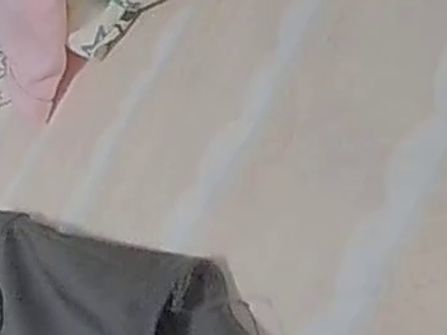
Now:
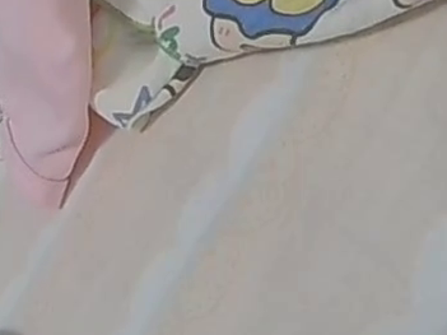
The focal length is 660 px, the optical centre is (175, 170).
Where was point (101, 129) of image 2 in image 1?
[74, 62]
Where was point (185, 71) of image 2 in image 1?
[128, 15]
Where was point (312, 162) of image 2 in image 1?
[196, 53]
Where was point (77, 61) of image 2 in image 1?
[56, 11]
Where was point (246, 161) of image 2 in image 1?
[161, 61]
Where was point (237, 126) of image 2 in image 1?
[157, 43]
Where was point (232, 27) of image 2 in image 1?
out of view
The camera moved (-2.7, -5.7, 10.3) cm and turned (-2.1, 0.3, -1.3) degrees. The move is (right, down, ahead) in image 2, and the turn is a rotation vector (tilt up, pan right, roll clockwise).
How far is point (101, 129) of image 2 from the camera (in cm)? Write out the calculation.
Match in image 1: (74, 62)
Lens distortion: small
With the camera's turn undone = (74, 62) rotated by (2.1, -0.3, 1.3) degrees = (73, 35)
Parallax in y = 35 - 129 = -94 px
Pixels from centre = 35 - 170 = -135 px
Depth = (focal length × move down - pixels from centre × move ahead) / parallax = (660 × (-5.7) - (-135) × 10.3) / (-94) = (-3762 - (-1390.5)) / (-94) = -2371.5 / (-94) = 25.2 cm
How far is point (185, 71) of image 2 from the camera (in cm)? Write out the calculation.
Match in image 1: (128, 15)
Lens distortion: small
With the camera's turn undone = (128, 15) rotated by (2.1, -0.3, 1.3) degrees = (128, -12)
Parallax in y = -12 - 71 = -83 px
Pixels from centre = -12 - 170 = -182 px
Depth = (focal length × move down - pixels from centre × move ahead) / parallax = (660 × (-5.7) - (-182) × 10.3) / (-83) = (-3762 - (-1874.6)) / (-83) = -1887.4 / (-83) = 22.7 cm
